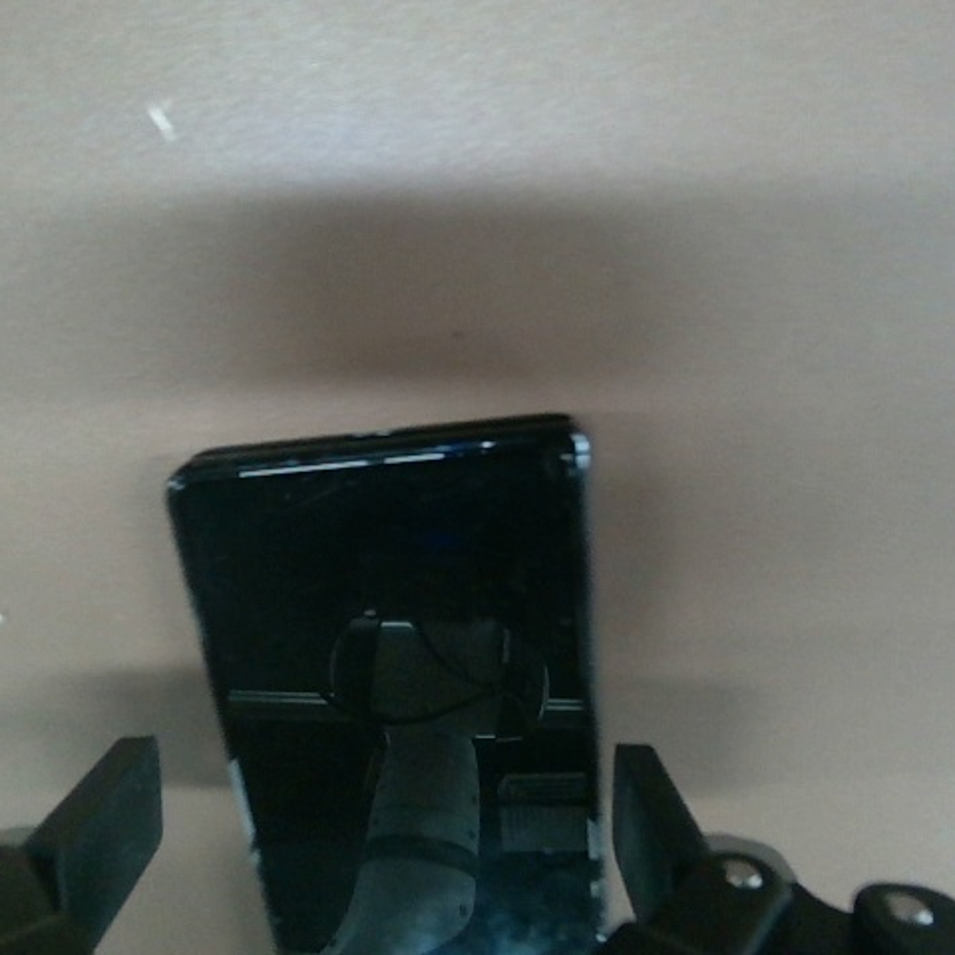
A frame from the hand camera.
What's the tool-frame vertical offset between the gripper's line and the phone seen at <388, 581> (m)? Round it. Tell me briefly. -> The phone seen at <388, 581> is 0.05 metres up.
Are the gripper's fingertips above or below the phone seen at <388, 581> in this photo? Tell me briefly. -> In the photo, the gripper's fingertips are below the phone seen at <388, 581>.
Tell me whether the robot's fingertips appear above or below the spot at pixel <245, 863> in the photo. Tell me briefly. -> In the photo, the robot's fingertips are above the spot at pixel <245, 863>.
